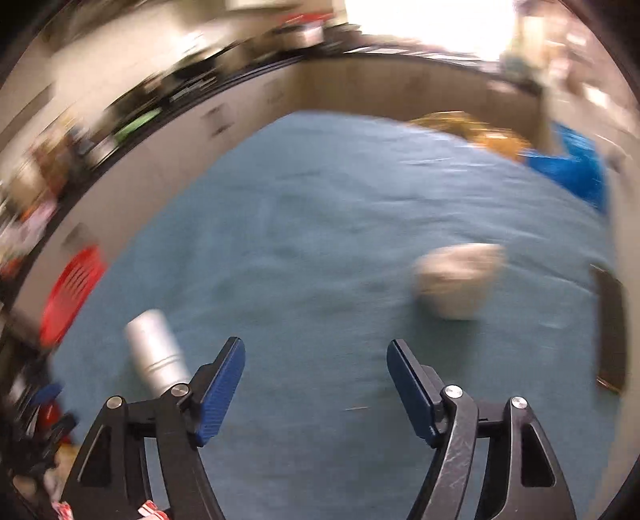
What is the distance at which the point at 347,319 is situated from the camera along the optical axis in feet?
0.648

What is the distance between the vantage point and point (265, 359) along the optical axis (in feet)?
0.618

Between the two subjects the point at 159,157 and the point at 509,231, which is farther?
the point at 159,157

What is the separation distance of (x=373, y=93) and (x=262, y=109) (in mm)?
660

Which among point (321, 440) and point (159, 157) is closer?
point (321, 440)

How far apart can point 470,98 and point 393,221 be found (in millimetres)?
1277

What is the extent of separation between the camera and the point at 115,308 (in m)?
0.239

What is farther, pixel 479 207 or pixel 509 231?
pixel 479 207

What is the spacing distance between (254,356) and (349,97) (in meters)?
1.597

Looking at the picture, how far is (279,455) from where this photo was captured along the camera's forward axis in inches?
5.64

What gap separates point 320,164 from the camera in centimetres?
33.1

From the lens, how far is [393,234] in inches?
9.43

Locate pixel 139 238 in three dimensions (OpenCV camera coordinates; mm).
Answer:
(-272, -59, 307)

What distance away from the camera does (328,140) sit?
37.2 centimetres

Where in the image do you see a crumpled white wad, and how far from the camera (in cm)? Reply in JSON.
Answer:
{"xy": [458, 280], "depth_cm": 16.0}

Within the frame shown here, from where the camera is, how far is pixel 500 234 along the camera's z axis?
8.61 inches

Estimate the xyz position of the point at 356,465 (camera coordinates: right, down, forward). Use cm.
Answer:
(2.9, 13.2, 13.2)

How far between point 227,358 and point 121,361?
21.6cm
